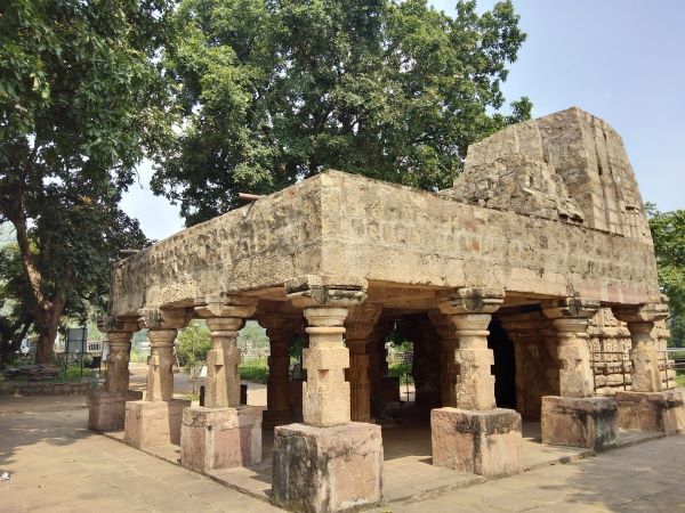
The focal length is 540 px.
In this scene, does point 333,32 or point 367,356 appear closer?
point 367,356

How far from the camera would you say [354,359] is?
8961 millimetres

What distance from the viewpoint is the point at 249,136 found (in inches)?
684

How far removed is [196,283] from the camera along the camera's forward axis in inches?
293

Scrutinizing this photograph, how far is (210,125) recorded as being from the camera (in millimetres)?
16797

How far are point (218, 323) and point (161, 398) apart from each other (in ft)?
8.45

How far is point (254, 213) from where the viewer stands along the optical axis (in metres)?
6.39

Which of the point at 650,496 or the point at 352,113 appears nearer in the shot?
the point at 650,496

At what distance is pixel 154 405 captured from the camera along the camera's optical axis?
28.0 feet

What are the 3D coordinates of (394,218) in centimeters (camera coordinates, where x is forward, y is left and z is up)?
(586, -56, 41)

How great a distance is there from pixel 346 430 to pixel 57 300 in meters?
18.3

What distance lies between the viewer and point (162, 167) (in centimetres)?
1917

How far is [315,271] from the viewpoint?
17.4 feet

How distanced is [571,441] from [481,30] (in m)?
17.6

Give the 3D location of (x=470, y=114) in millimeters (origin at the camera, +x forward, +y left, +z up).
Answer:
(18719, -4453, 4928)

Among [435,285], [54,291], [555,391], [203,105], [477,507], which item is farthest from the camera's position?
[54,291]

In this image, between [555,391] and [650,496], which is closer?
[650,496]

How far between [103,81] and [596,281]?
8075mm

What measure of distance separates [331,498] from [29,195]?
18690 mm

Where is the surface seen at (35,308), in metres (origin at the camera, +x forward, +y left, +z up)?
(20.77, 11.79, -2.00)

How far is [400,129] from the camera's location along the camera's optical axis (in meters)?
17.5

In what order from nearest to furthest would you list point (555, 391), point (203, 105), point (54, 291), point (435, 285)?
point (435, 285)
point (555, 391)
point (203, 105)
point (54, 291)

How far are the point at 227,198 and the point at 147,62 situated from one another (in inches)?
389
